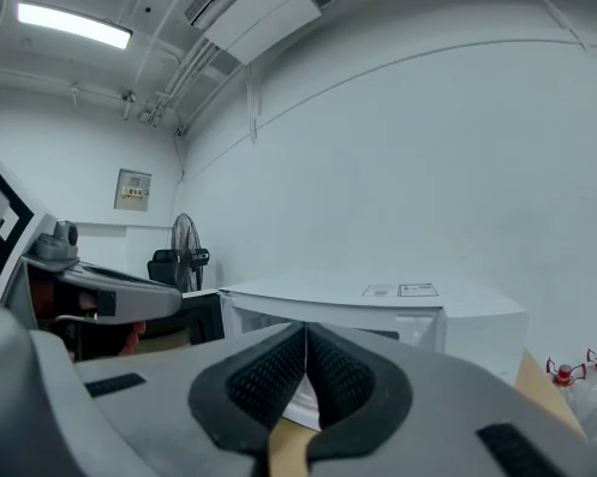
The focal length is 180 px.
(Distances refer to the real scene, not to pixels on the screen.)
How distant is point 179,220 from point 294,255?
1113mm

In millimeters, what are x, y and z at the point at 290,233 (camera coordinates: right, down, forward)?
(-53, -29, 1129)

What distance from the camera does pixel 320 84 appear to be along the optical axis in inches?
39.40

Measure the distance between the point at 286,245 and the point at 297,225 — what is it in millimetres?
152

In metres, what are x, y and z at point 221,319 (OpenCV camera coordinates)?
(-0.141, 0.147, 0.306)

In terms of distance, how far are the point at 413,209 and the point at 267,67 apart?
6.041 feet

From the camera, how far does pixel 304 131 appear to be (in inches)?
42.49

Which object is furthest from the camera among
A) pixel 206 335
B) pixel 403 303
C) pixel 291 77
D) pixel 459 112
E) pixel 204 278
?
pixel 204 278

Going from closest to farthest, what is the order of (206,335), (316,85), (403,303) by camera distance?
(403,303) → (206,335) → (316,85)

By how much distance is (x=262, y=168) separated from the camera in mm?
1306

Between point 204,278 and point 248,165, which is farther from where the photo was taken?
point 204,278

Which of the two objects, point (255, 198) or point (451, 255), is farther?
point (255, 198)

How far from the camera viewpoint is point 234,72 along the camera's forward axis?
4.911 feet

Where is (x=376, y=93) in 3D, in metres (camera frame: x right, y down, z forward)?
(0.429, -0.813, 0.789)

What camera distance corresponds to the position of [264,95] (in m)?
1.329

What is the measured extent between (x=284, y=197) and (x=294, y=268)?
18.13 inches

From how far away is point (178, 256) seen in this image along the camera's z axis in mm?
1448

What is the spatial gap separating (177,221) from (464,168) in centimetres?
202.3

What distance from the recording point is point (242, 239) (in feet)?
4.680

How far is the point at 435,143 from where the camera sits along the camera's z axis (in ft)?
2.079

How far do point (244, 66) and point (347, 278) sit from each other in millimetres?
2258

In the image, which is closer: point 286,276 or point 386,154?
point 386,154

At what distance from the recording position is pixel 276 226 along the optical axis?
3.937ft
